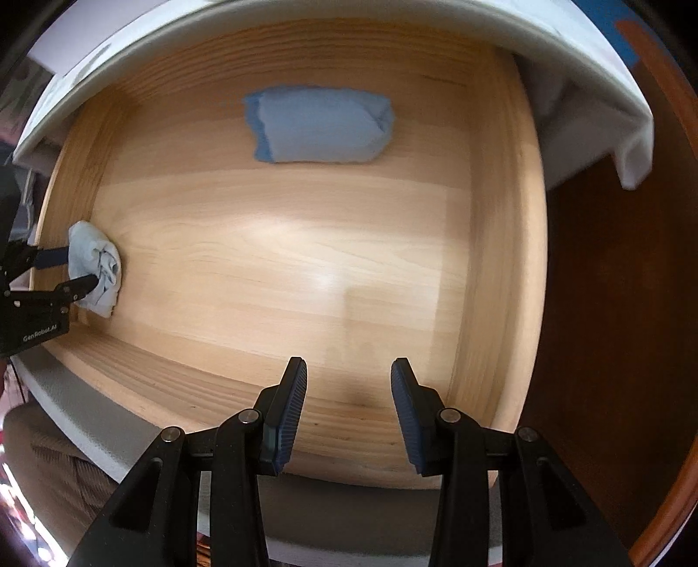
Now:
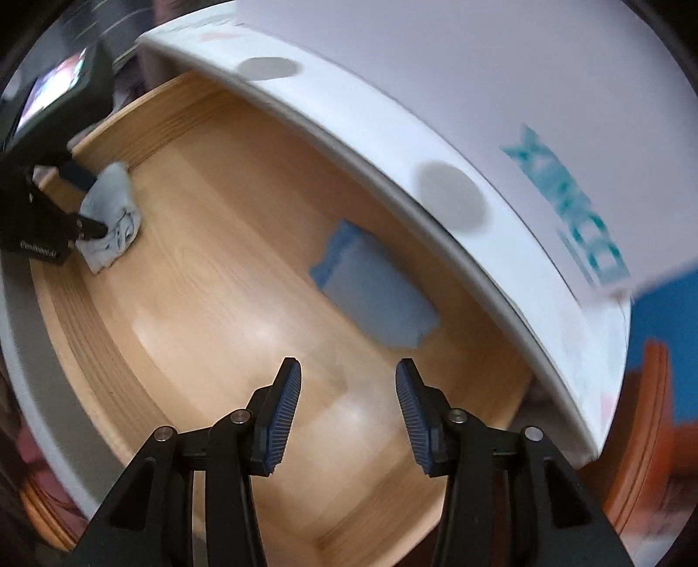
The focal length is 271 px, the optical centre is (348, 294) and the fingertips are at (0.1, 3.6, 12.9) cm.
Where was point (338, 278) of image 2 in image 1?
[276, 136]
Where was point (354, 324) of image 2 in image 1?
[324, 164]
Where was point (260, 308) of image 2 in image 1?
[237, 217]
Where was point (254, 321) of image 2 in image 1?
[238, 231]
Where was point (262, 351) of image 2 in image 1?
[261, 248]
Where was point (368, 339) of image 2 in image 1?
[348, 166]
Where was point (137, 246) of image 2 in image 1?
[128, 269]
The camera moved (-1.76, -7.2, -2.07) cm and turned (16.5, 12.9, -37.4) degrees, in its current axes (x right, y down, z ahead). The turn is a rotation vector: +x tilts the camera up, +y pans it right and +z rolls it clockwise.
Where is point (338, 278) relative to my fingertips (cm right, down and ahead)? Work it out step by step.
Match in image 1: (276, 136)
Lens distortion: too large to triangulate
Depth ≈ 19.2 cm
Right of the camera = (x - centre x) * depth / focal length = (338 - 348) * 19.2 / 271 = -0.7 cm
Down from the camera = (y - centre y) * depth / focal length = (278 - 294) * 19.2 / 271 = -1.1 cm
Offset = (right, down, depth) - fingertips = (-0.7, -1.1, 19.2) - (0.1, 3.6, 12.9) = (-0.8, -4.7, 6.3) cm
Is that point where the fingertips would close? no
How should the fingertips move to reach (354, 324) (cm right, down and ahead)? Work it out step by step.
Match in image 1: (324, 164)
Lens distortion: too large to triangulate
Depth ≈ 21.8 cm
Right of the camera = (x - centre x) * depth / focal length = (354 - 348) * 21.8 / 271 = 0.5 cm
Down from the camera = (y - centre y) * depth / focal length = (324 - 294) * 21.8 / 271 = 2.4 cm
Offset = (right, down, depth) - fingertips = (0.5, 2.4, 21.8) - (0.1, 3.6, 12.9) = (0.4, -1.2, 8.9) cm
Is that point where the fingertips would close? no
